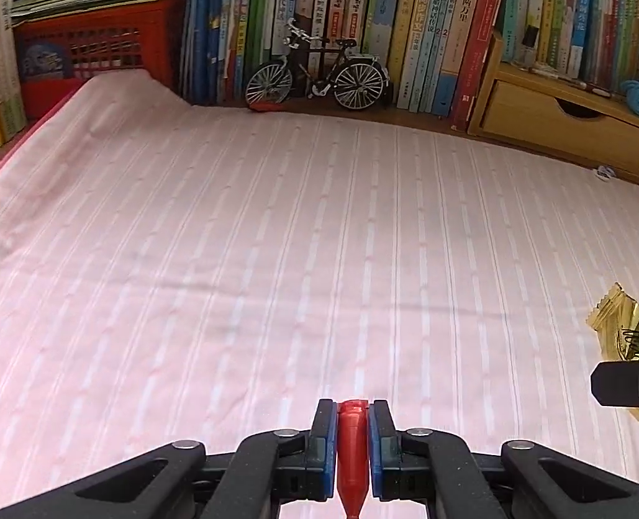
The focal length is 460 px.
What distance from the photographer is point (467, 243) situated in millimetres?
390

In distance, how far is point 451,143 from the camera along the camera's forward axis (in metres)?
0.51

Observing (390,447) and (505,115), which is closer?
(390,447)

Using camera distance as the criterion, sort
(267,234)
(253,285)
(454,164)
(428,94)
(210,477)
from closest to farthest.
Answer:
1. (210,477)
2. (253,285)
3. (267,234)
4. (454,164)
5. (428,94)

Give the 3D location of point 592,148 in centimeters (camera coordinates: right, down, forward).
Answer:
(34.9, -15.2, 51.6)

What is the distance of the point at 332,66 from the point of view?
0.52 metres

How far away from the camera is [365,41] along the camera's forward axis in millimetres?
515

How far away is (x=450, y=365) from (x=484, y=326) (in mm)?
48

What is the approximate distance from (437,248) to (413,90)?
26.9 cm

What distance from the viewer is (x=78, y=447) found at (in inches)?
9.30

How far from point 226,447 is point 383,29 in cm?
47.9

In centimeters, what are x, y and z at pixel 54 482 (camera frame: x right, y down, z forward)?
(-16.1, 12.6, 21.9)

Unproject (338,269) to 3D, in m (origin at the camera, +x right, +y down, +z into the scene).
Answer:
(0.014, 0.007, 0.353)

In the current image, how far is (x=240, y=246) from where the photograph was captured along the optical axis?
1.185 feet

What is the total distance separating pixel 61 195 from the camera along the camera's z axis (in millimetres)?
390

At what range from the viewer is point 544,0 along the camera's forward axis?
0.46 m

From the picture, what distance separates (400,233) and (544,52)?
35.2cm

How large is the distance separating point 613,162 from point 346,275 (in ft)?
1.42

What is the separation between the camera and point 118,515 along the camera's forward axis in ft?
0.20

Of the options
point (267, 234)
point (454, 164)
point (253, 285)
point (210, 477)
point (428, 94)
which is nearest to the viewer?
point (210, 477)

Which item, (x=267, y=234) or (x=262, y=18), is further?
(x=262, y=18)

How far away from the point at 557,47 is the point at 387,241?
37.7 cm

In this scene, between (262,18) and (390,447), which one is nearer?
(390,447)
